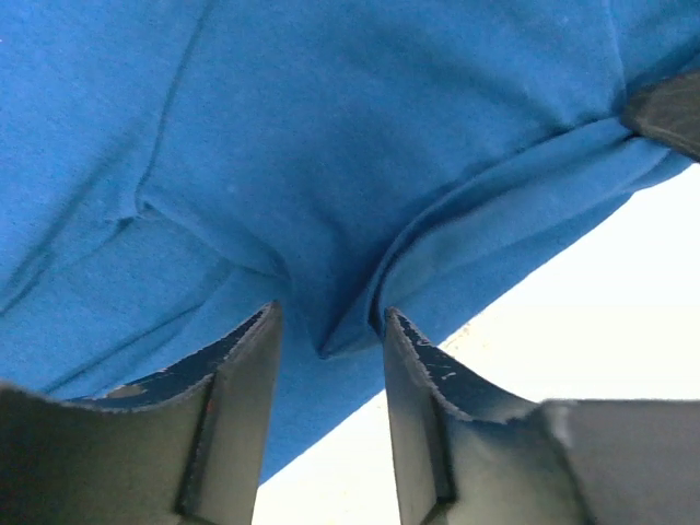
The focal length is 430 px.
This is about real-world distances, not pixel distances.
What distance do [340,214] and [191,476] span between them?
105 millimetres

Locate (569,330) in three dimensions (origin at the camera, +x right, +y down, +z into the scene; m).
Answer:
(0.115, 0.034, 0.221)

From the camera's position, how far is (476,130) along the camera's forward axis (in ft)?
0.548

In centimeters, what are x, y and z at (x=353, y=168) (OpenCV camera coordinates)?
(0.2, -3.5, 15.6)

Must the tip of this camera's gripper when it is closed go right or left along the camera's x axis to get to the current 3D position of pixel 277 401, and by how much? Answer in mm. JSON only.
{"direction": "left", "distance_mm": 24}

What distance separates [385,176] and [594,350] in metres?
0.158

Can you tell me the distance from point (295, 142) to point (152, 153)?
46 millimetres

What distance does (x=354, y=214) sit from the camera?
0.523 ft

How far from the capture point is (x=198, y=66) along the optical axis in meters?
0.131

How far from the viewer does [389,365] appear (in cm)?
12.8

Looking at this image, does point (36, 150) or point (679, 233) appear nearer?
point (36, 150)

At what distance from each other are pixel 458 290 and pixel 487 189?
0.045m

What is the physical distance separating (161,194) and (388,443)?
0.155 metres

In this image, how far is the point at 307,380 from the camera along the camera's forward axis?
0.182 metres

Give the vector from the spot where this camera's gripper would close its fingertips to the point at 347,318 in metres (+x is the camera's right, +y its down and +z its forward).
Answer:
(0.005, 0.003, 0.019)

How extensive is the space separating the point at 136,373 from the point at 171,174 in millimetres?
76

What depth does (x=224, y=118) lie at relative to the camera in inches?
5.40

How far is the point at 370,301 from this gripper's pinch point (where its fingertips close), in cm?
2.2

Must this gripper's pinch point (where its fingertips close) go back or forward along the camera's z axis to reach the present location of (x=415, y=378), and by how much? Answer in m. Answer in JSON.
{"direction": "back", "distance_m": 0.064}

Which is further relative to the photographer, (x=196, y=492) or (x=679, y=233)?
(x=679, y=233)

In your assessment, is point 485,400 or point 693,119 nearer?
point 485,400

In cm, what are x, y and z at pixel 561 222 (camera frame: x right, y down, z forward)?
(9.3, -1.9, 18.5)

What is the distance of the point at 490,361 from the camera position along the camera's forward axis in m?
0.213

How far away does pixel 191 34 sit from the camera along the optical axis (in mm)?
128

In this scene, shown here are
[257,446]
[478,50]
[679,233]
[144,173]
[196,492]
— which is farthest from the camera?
[679,233]

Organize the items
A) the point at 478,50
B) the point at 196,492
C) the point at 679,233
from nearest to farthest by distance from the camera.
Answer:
the point at 196,492 < the point at 478,50 < the point at 679,233

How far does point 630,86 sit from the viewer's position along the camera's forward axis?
0.178 m
